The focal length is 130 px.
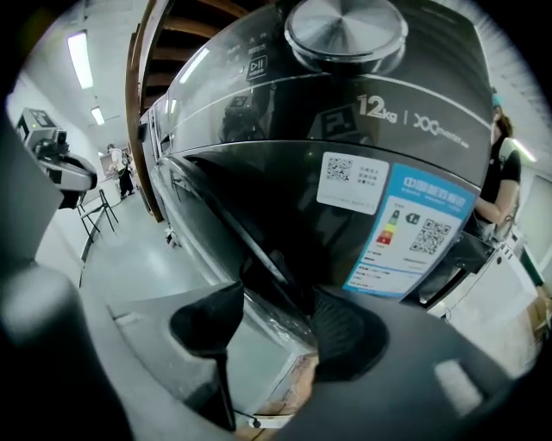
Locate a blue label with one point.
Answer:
(422,228)

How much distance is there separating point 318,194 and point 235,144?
77 millimetres

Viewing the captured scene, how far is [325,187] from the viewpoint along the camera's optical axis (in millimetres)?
73

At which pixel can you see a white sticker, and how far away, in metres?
[350,181], 0.063 metres

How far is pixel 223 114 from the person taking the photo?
86 millimetres

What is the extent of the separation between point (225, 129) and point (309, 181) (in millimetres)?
84

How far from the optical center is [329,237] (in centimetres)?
8.7

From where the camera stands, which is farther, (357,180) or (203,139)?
(203,139)

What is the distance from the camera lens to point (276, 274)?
0.276ft

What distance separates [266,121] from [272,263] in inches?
3.69

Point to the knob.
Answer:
(345,30)

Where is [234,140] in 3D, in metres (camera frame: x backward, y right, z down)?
(-0.094, -0.035, -0.065)

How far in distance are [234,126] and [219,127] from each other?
2.0 centimetres

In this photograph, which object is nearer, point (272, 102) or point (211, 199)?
point (272, 102)

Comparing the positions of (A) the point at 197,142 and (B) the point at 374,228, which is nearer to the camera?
(B) the point at 374,228

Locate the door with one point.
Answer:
[205,226]

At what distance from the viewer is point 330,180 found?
0.07 meters

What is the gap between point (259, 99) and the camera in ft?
0.22

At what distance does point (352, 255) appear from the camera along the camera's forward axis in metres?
0.08

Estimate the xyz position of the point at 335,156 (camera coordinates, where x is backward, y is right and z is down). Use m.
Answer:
(-0.062, 0.032, -0.034)

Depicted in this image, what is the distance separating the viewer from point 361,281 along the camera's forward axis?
0.09 meters
